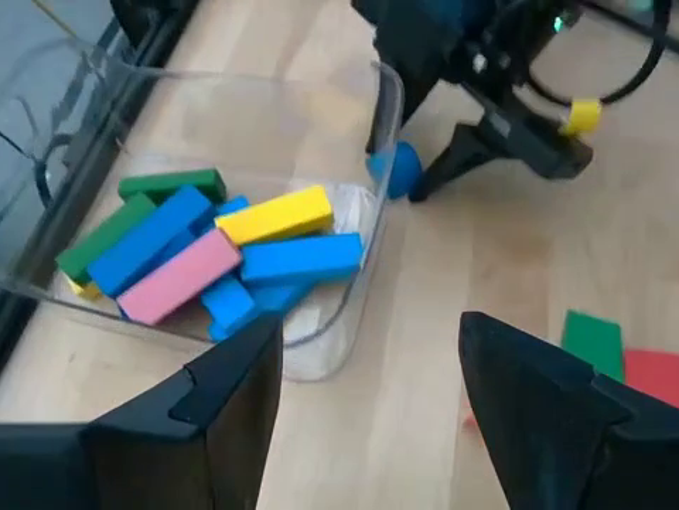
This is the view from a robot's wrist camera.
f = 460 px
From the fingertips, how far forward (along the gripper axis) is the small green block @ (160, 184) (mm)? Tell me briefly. 229 mm.
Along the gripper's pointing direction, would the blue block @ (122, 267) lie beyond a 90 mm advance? yes
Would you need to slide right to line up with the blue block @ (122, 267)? no
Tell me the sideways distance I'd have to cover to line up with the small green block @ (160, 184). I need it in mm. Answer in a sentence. I'd say 132 mm to the left.
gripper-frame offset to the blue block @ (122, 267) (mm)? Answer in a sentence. You'd move 144 mm to the left, 49 mm down and 178 mm forward.
